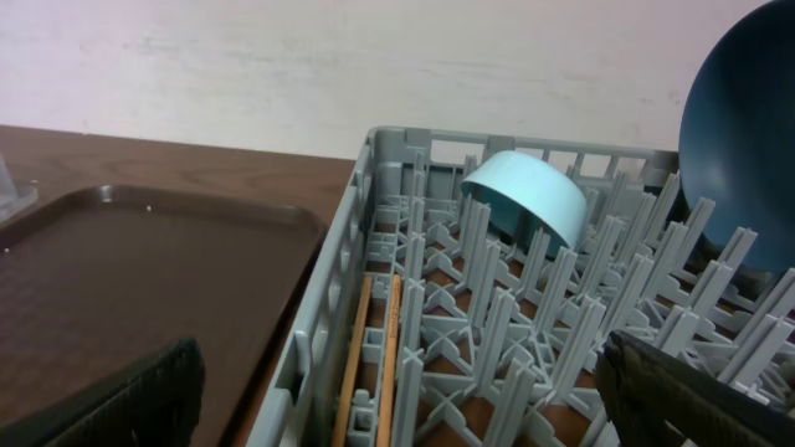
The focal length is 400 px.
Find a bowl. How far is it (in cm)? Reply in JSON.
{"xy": [528, 198], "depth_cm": 32.6}
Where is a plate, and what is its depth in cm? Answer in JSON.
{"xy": [745, 137], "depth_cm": 38.5}
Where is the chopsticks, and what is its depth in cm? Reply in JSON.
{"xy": [390, 349], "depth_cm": 28.6}
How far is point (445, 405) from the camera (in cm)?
24.8
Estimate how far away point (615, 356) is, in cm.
8.6
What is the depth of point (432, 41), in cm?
52.1
